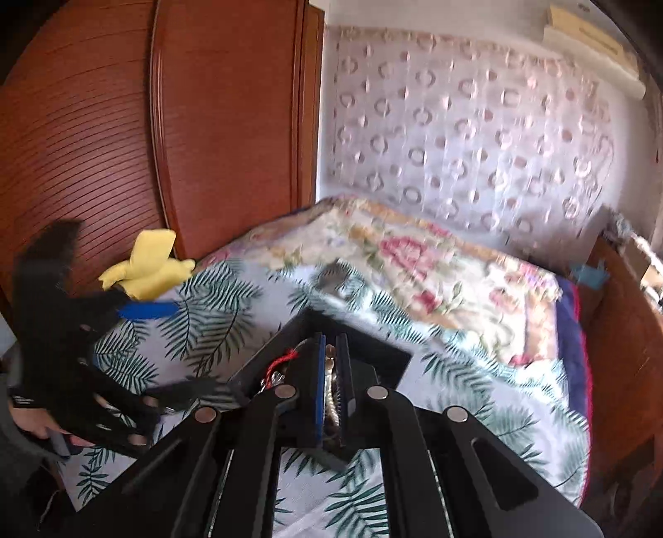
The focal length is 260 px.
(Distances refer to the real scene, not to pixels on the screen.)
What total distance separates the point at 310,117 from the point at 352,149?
0.460 metres

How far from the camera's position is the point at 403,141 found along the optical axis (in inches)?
67.58

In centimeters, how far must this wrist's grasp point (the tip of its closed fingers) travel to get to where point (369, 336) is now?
13.4

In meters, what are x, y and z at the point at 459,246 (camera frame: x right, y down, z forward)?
(0.635, -0.159, 1.140)

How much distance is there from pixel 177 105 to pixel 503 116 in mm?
1888

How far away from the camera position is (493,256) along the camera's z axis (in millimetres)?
1081

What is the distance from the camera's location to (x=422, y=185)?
1.826m

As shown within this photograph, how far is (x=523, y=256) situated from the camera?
1587 mm

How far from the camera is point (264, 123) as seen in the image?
0.954 metres

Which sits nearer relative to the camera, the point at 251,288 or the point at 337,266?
the point at 251,288

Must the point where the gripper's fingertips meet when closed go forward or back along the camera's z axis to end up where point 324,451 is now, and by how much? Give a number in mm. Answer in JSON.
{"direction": "forward", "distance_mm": 32}

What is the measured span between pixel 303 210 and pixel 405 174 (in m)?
1.028

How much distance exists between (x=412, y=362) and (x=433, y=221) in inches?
73.98

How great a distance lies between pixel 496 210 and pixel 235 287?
1911mm

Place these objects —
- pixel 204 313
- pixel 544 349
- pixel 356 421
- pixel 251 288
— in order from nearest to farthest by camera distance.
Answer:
pixel 356 421, pixel 204 313, pixel 251 288, pixel 544 349

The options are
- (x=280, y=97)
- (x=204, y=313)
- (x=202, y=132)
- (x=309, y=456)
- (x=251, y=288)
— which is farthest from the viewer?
(x=280, y=97)

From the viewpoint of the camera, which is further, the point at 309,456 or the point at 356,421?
the point at 309,456

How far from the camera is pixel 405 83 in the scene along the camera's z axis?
1438 millimetres

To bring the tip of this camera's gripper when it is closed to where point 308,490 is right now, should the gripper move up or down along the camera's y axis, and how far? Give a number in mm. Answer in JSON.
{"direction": "down", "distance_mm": 158}

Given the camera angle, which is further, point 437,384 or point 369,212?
point 369,212

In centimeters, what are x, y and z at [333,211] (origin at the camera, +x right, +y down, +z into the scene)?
(1.6, -34.0, 125.5)

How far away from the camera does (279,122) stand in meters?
1.021

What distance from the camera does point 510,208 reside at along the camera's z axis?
1.501 m

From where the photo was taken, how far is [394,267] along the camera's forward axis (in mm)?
959

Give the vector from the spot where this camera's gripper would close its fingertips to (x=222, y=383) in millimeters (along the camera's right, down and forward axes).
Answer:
(-127, 85, 131)

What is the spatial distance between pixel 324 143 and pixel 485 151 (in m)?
1.370

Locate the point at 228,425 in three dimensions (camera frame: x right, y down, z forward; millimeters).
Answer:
(-33, 47, 68)
